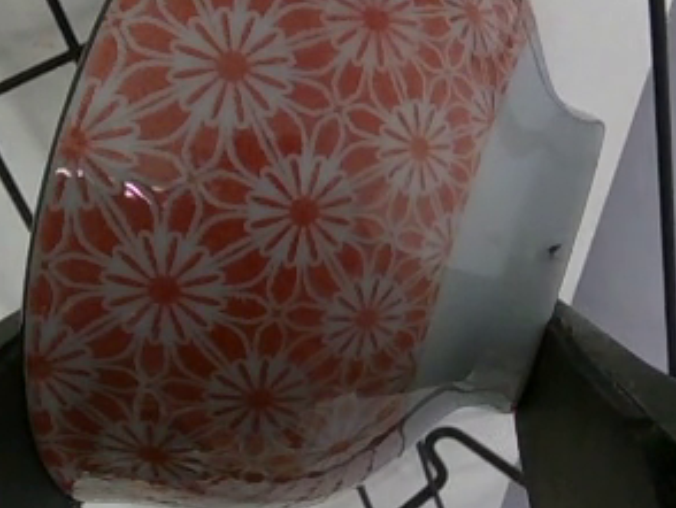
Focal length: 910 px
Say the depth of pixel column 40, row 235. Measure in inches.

3.8 inches

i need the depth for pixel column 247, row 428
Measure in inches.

3.5 inches

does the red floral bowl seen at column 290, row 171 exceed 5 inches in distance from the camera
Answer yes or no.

No

